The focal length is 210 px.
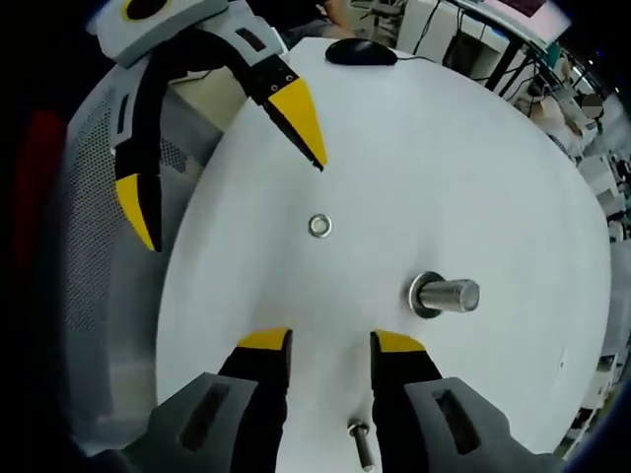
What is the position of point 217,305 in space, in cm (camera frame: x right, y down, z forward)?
(-9.0, 5.6, 15.8)

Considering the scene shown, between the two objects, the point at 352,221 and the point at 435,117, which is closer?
the point at 352,221

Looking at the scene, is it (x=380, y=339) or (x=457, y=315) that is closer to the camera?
(x=380, y=339)

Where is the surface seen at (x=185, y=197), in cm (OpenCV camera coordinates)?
(-15.0, -4.8, 19.1)

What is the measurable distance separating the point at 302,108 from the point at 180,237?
16.7cm

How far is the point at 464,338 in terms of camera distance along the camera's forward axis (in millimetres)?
146

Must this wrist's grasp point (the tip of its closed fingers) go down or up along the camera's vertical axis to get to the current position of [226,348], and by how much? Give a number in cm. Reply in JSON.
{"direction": "down", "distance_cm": 3.1}

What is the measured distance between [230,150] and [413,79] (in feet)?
0.91

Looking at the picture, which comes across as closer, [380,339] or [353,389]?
[380,339]

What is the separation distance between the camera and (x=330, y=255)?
166 millimetres

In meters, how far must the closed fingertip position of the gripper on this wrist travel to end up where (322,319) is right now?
0.03

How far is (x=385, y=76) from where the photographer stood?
0.22m

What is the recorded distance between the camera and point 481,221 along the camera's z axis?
0.557 ft

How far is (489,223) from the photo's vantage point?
16.9 centimetres

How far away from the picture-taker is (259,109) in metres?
0.21

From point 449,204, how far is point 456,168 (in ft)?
0.16

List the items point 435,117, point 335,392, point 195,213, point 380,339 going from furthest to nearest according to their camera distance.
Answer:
point 435,117 > point 195,213 > point 335,392 > point 380,339

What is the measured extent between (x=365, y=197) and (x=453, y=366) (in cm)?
17.9

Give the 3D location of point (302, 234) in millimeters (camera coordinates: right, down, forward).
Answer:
(-16, -6, 171)

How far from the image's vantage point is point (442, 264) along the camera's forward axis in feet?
0.53

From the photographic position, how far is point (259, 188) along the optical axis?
0.18 meters

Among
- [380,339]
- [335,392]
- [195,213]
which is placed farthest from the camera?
[195,213]

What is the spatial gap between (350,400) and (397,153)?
0.768 ft

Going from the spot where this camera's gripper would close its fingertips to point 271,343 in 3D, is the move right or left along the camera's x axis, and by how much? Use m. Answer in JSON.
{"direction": "left", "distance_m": 0.028}

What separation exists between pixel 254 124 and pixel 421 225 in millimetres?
203

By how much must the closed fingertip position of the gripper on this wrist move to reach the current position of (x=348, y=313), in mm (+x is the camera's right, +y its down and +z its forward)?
(16, -5, 30)

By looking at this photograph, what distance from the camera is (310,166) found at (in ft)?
0.61
